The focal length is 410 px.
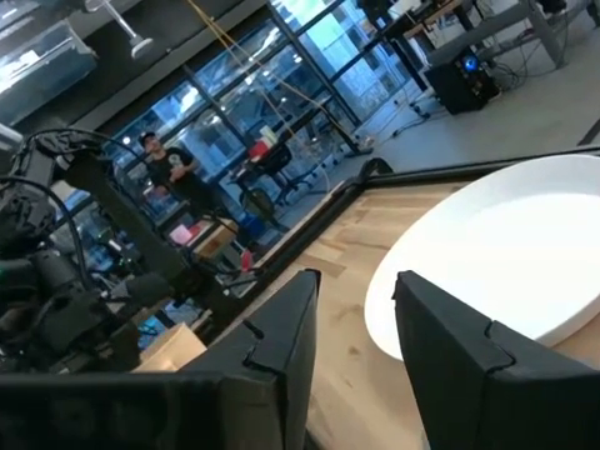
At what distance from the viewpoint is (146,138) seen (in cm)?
388.7

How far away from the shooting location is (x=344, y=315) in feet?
1.63

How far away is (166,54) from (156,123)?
639 mm

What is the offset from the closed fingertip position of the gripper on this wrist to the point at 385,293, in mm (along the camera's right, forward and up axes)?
(75, 322, -54)

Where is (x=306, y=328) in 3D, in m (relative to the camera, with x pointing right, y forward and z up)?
(0.001, 0.077, -0.019)

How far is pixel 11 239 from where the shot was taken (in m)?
0.45

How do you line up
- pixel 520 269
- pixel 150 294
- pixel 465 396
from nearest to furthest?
pixel 465 396 < pixel 520 269 < pixel 150 294

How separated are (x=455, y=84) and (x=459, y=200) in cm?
326.0

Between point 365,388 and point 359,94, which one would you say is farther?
point 359,94

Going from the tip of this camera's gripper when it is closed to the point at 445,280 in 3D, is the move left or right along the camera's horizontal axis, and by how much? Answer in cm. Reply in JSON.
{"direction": "right", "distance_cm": 13.1}

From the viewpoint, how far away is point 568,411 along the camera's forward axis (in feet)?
0.14

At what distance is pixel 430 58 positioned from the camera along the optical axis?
3.45m

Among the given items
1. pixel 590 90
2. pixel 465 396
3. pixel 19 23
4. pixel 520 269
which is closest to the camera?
pixel 465 396

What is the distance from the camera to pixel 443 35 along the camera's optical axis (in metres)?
3.51

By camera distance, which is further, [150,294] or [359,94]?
[359,94]

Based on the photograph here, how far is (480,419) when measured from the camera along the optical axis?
6.1 centimetres

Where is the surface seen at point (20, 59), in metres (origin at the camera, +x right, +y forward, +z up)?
(-2.283, 3.449, 1.359)

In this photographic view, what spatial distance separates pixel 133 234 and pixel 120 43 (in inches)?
147.44

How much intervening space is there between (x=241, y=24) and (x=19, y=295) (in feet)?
13.15

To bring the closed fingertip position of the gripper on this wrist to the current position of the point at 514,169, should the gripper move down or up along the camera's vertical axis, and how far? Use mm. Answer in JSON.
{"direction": "up", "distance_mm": 78}

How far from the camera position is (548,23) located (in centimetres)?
276.9

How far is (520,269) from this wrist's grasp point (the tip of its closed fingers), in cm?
29.2

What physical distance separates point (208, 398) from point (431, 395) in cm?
6.0

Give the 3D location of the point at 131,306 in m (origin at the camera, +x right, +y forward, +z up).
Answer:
(-0.190, 0.473, -0.093)

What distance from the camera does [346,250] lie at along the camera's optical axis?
0.65 m

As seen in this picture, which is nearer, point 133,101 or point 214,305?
point 214,305

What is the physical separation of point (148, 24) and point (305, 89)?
1543 mm
